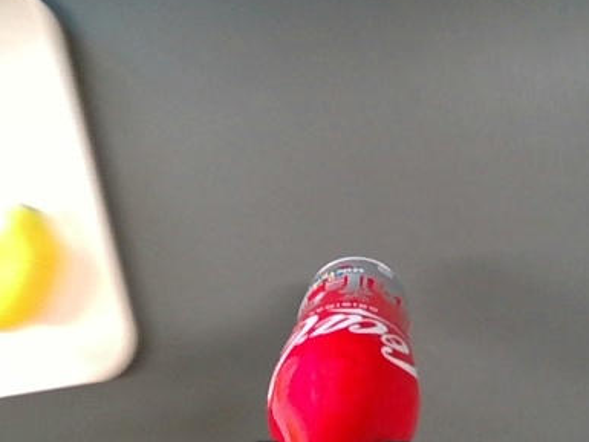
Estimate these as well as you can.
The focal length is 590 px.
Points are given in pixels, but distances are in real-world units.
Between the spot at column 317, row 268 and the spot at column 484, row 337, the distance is 12.2cm.
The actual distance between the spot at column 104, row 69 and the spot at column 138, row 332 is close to 17.7cm.
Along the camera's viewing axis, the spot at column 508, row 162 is 37.4cm out.
